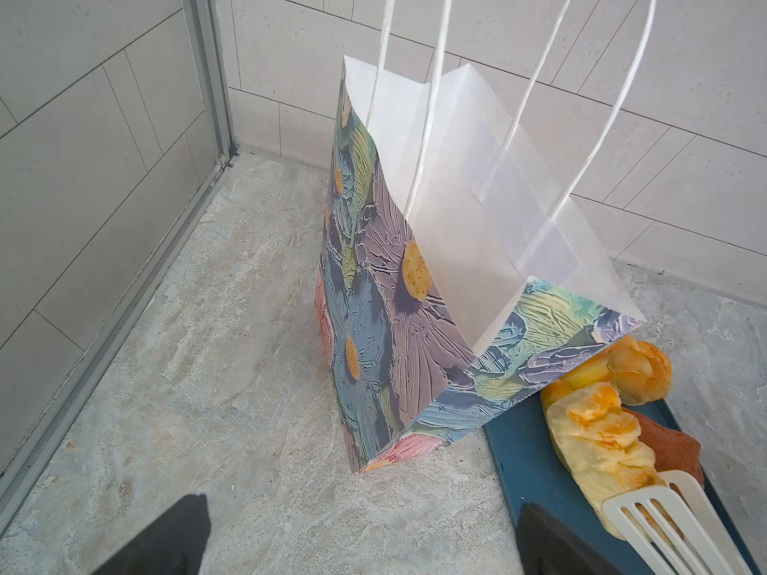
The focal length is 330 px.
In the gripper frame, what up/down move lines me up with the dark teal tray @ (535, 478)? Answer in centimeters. Down 23.1 cm
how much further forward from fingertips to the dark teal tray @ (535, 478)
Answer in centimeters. 20.0 cm
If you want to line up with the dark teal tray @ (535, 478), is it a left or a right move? Right
